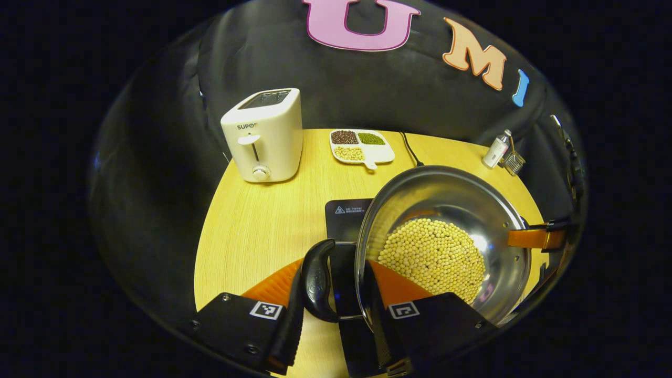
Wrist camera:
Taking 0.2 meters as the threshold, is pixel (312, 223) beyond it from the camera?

Yep.

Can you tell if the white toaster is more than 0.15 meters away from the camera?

Yep.

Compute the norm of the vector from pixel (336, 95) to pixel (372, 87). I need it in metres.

I get 0.100 meters.

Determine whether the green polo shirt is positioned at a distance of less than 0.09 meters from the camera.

No green polo shirt in view, so I can't say.

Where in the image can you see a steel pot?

(446, 194)

